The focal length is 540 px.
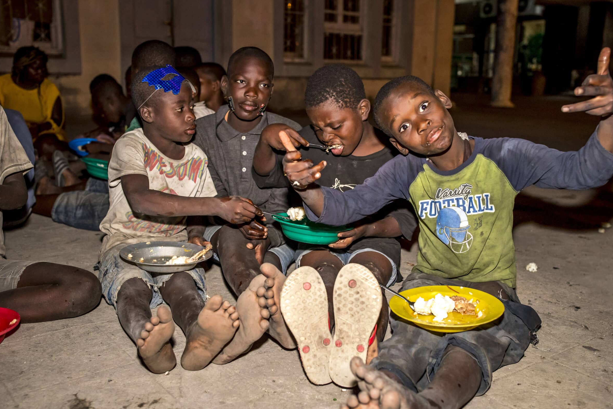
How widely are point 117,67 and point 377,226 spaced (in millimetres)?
8090

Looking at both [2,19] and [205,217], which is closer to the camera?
[205,217]

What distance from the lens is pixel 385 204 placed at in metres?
2.40

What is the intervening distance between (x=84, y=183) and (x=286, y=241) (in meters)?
2.41

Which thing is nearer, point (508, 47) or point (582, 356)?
point (582, 356)

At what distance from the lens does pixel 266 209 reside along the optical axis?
3.00m

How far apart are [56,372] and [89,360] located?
128mm

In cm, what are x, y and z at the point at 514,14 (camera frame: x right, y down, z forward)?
(526, -480, 1350)

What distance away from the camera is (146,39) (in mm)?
9717

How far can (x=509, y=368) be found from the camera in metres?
2.12

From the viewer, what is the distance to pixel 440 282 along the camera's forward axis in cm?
224

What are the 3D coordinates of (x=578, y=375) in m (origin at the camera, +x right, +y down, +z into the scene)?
(1.06, 0.66, 2.06)

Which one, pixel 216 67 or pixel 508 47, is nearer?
pixel 216 67

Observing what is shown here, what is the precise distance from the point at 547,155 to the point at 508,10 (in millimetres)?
12894

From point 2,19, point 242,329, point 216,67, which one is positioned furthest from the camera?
point 2,19

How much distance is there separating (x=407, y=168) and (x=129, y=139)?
1.37 m

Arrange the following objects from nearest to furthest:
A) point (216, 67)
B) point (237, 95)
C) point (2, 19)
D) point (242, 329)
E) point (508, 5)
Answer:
point (242, 329) < point (237, 95) < point (216, 67) < point (2, 19) < point (508, 5)

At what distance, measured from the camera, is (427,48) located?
1284 cm

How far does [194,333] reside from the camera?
2031 mm

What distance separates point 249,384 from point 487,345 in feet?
2.90

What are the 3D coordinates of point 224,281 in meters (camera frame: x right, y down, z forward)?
(-0.46, 0.43, 3.02)

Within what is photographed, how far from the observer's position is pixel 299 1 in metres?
11.3

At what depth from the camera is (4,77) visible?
5.81 metres
